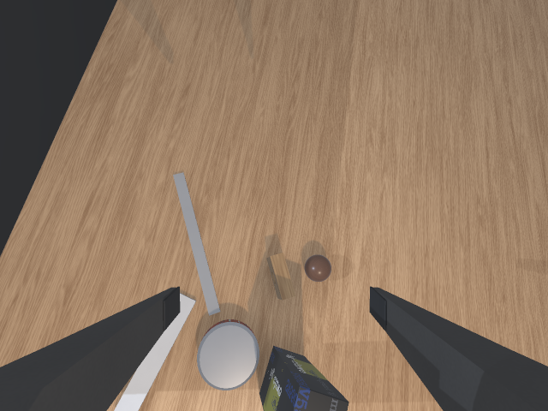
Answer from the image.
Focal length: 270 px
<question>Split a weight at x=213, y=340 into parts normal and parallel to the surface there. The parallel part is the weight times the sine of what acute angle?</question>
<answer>Approximately 0 deg</answer>
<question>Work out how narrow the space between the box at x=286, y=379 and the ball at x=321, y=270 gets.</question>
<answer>Approximately 10.9 centimetres</answer>
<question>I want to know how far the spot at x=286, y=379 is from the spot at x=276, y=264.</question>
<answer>Approximately 15.0 centimetres</answer>
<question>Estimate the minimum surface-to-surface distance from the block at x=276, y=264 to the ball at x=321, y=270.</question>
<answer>Approximately 3.0 centimetres</answer>
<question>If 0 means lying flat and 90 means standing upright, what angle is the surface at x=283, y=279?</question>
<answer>Approximately 0 deg</answer>
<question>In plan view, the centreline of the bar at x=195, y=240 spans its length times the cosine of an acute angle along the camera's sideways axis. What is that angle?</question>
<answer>Approximately 72 deg</answer>
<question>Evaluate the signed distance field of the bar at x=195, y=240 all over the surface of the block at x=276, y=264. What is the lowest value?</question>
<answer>Approximately 9.0 centimetres</answer>
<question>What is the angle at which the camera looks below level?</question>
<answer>Approximately 72 deg</answer>
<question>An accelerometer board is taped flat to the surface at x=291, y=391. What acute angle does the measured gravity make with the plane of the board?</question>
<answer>Approximately 0 deg</answer>
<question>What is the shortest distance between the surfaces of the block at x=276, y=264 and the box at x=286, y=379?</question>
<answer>Approximately 6.8 centimetres</answer>
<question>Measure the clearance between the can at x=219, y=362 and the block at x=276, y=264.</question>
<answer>Approximately 6.0 centimetres</answer>
